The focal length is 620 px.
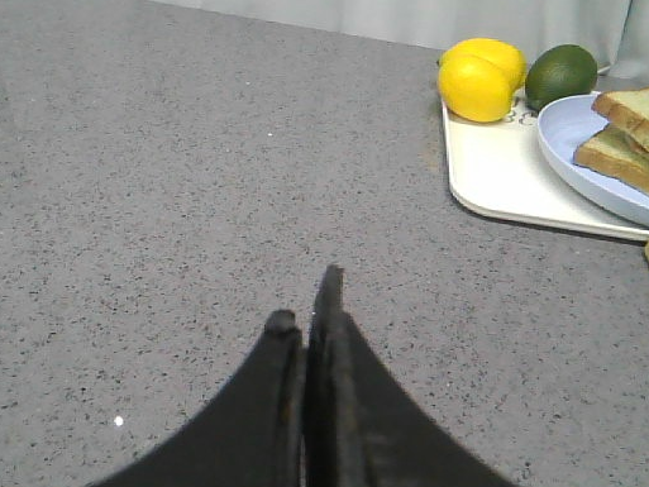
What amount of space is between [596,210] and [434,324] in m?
0.214

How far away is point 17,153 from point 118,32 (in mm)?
264

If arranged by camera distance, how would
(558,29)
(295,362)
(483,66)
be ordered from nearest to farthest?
(295,362), (483,66), (558,29)

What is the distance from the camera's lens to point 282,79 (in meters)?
0.660

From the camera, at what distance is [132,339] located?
0.370 m

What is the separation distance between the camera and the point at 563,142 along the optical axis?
2.008 feet

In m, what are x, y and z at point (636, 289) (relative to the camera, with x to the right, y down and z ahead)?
(0.229, 0.033, 0.464)

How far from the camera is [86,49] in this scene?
657 millimetres

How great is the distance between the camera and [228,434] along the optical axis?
7.6cm

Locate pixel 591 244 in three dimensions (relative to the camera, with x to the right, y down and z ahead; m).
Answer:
(0.212, 0.001, 0.499)

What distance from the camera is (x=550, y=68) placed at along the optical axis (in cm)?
63.1

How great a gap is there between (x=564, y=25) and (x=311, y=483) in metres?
0.783

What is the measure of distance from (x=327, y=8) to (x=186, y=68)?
0.218m

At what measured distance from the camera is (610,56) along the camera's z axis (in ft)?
2.494

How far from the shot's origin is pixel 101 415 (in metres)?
0.331

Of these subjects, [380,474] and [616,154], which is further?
[616,154]

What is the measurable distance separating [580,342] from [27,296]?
0.353 meters

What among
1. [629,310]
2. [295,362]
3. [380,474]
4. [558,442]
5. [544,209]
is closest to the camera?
[380,474]

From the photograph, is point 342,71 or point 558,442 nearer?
point 558,442

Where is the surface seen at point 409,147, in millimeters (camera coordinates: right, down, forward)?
(80, -91, 581)

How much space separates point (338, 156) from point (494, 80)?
0.580ft

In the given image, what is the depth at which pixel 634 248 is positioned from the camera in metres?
0.501
